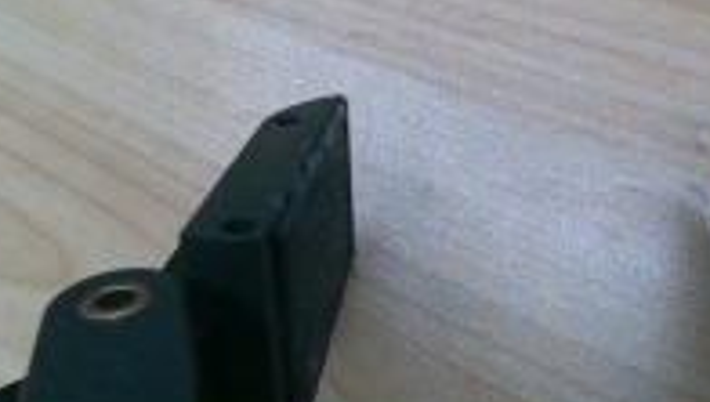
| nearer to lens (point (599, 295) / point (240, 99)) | point (599, 295) |
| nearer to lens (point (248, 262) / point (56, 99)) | point (248, 262) |
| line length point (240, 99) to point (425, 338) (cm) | 4.7 |
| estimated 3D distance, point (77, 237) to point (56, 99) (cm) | 2.4 |
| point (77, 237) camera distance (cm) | 11.6 |
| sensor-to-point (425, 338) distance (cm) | 10.3 |
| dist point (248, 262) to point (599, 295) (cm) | 5.3 |
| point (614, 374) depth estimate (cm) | 9.8 |
